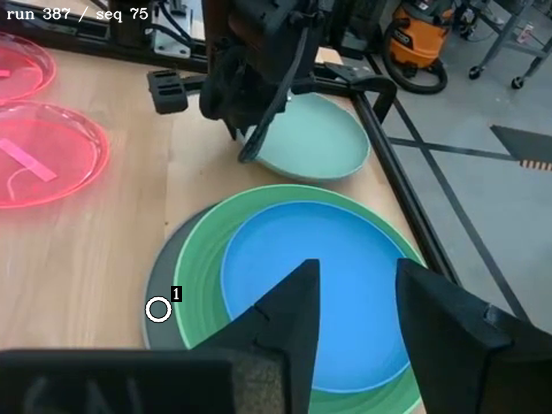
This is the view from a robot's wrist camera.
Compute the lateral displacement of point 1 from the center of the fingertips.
Probably 0.138 m to the left.
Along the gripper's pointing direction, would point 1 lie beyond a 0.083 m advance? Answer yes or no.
yes
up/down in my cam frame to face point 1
I'd say down.
